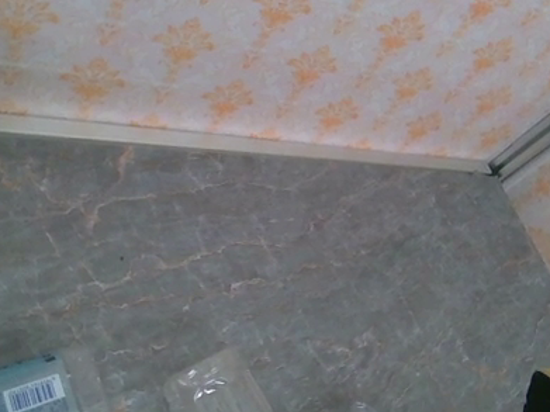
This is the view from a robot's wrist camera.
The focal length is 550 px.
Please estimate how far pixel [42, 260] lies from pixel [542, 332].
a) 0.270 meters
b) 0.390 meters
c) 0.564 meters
c
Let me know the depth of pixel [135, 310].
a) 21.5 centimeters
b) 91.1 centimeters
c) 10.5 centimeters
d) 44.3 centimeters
d
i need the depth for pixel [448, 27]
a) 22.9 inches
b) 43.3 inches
a
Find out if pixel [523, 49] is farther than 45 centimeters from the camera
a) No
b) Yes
b
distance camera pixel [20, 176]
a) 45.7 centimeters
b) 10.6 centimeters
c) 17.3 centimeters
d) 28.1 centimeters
a
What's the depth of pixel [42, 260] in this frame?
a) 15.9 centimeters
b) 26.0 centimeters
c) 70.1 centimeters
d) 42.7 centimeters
d
